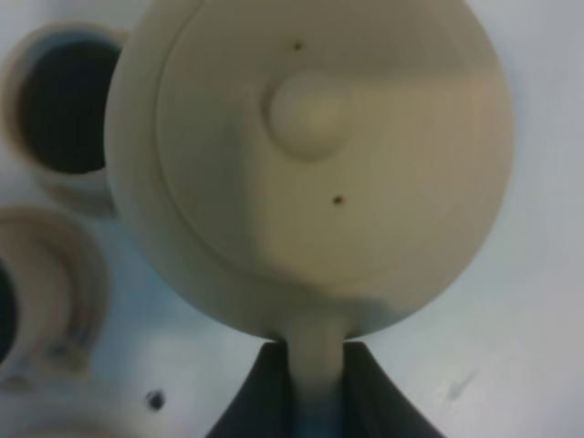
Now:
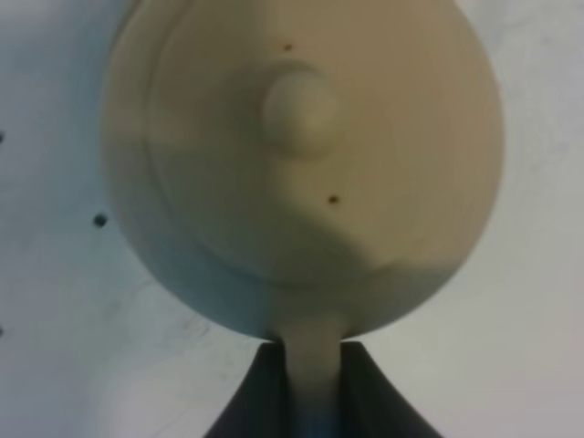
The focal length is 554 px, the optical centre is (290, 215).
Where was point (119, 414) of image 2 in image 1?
out of view
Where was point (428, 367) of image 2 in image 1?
out of view
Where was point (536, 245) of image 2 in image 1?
out of view
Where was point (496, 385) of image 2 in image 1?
out of view
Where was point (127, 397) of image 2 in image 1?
out of view
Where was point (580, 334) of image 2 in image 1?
out of view
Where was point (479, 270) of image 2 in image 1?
out of view
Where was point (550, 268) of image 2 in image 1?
out of view
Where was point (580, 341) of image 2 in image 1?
out of view
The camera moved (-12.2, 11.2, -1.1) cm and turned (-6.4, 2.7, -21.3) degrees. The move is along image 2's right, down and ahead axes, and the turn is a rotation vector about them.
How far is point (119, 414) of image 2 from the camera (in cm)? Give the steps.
In image 1: out of view, so can't triangulate
Depth ≈ 24.0 cm
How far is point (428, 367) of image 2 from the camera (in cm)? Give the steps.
In image 1: out of view, so can't triangulate
Depth ≈ 24.2 cm
